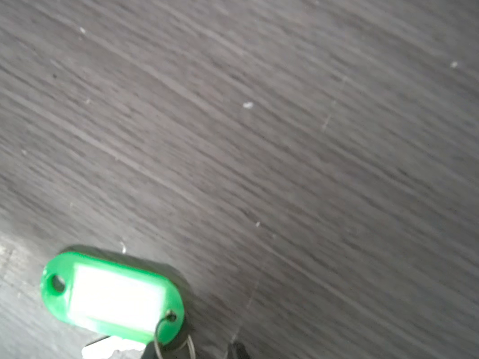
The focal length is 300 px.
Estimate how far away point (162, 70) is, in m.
0.092
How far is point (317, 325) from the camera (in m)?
0.092
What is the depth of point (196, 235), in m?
0.095
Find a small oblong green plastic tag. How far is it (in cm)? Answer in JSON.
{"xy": [115, 299], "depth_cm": 9.7}
